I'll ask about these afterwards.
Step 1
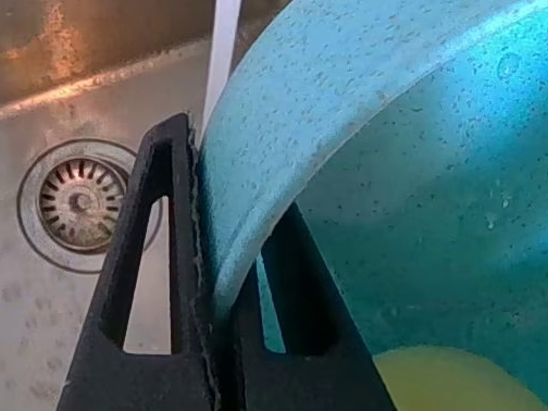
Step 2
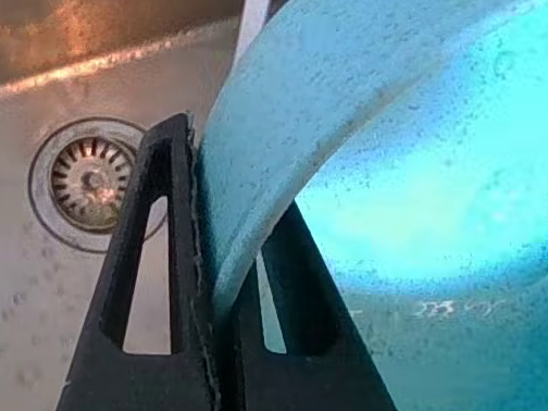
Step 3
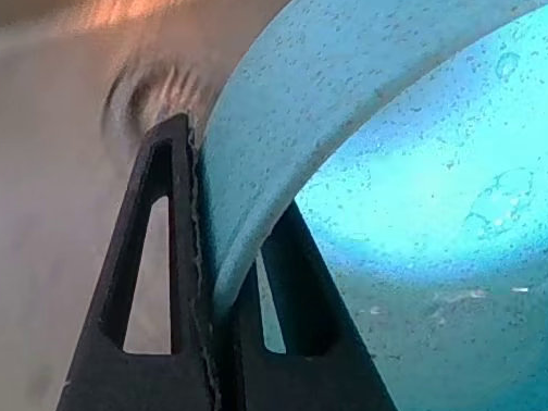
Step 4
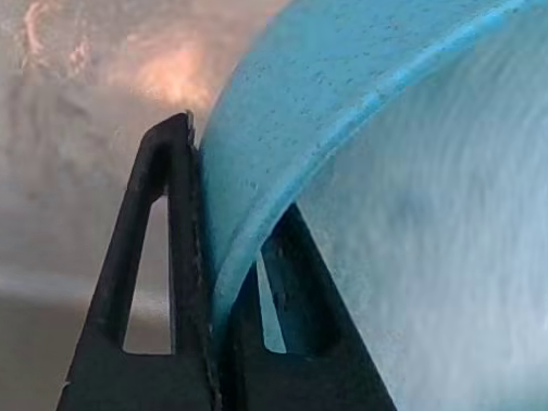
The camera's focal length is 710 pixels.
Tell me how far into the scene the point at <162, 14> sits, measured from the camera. 33.8 centimetres.
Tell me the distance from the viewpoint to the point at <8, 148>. 33.6 centimetres.
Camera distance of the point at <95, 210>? 35.8 centimetres.
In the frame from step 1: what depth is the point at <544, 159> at 18.2 centimetres.
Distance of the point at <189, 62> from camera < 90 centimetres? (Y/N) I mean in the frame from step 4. Y.
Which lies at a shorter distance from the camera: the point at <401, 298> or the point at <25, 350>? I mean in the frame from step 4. The point at <401, 298>.
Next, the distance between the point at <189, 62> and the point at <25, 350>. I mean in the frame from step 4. 16.1 centimetres.
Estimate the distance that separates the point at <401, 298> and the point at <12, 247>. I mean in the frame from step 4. 23.3 centimetres.
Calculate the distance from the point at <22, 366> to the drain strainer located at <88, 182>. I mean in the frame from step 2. 15.9 centimetres.
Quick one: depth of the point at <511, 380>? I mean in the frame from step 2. 18.5 centimetres.
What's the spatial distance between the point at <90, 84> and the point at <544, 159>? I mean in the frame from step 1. 49.9 centimetres.
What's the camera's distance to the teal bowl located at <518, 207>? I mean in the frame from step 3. 18.5 centimetres.
